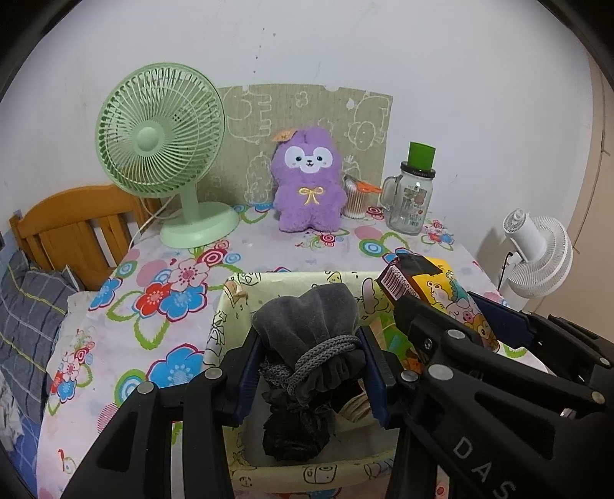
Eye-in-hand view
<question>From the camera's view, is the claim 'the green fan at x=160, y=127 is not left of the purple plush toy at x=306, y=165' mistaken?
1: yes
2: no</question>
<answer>1: yes</answer>
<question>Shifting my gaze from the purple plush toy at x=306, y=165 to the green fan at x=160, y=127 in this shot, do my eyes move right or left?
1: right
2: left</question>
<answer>2: left</answer>
